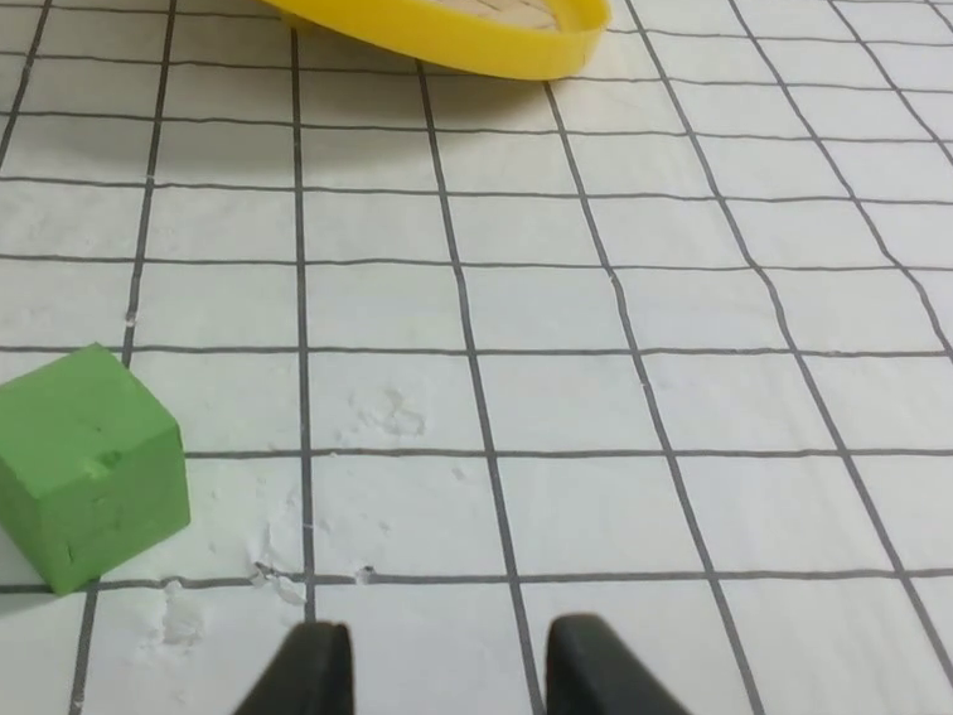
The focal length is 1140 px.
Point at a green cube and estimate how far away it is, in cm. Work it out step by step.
Position in the image: (77, 463)
Edges: (35, 370), (129, 558)
Apparent size = sqrt((129 - 35)^2 + (558 - 370)^2) = 210 px
Real size ≈ 4.6 cm
Depth = focal length * real size / apparent size = 1140 * 4.6 / 210 = 25.0 cm
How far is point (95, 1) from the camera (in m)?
0.453
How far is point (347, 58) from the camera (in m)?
0.435
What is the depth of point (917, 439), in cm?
30.7
